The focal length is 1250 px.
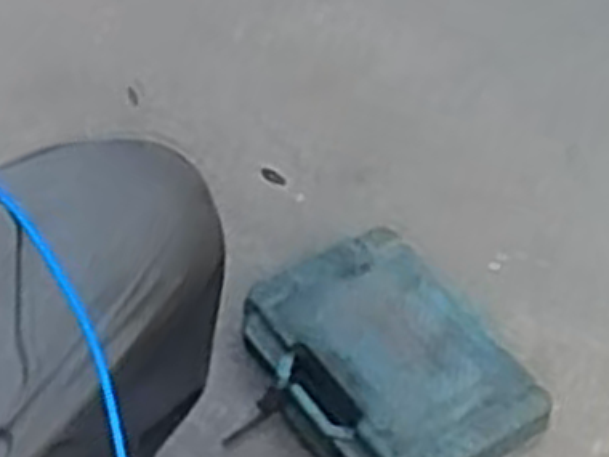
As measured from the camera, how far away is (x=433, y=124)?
4.780 feet

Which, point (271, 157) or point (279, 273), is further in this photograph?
point (271, 157)

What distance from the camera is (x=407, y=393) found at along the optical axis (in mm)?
1063

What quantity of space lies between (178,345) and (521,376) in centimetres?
49.9

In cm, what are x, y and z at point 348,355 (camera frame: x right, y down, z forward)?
(3.7, 10.9, 107.7)

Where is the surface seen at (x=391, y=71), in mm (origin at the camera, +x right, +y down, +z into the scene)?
(101, -183, 1488)

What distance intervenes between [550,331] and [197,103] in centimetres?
41.9

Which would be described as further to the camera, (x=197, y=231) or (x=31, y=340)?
(x=197, y=231)

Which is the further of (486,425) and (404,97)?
(404,97)

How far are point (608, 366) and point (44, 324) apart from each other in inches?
28.80

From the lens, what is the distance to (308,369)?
3.519 feet

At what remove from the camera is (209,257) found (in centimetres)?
67.1

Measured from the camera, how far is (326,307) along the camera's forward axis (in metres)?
1.111

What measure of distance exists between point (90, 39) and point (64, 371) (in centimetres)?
83.2

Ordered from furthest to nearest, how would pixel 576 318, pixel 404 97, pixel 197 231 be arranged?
pixel 404 97
pixel 576 318
pixel 197 231

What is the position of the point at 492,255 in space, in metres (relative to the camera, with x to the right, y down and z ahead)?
(0.179, 0.027, 1.218)

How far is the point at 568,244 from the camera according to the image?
1.300 meters

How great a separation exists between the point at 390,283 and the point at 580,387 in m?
0.206

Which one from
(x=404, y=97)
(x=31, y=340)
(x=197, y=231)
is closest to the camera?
(x=31, y=340)

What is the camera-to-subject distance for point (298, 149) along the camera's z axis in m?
1.268

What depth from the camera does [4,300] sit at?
1.834 ft

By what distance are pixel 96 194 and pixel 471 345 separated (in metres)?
0.554

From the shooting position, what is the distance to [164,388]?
2.164 ft
